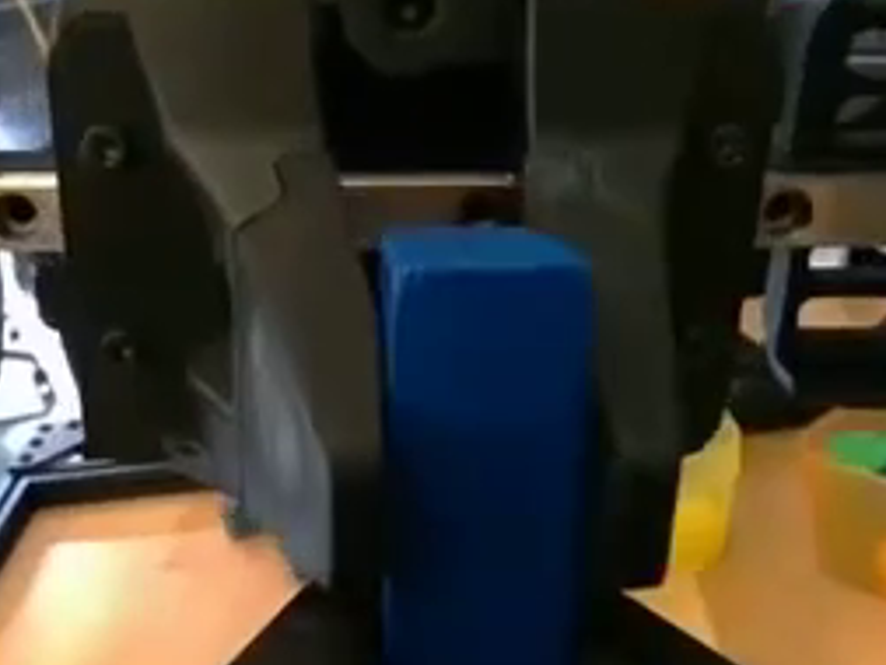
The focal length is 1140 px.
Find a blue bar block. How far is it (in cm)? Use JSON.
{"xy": [488, 288], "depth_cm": 7.8}
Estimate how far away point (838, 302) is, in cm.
17.8
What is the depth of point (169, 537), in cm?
66.0
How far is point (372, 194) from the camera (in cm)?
14.6
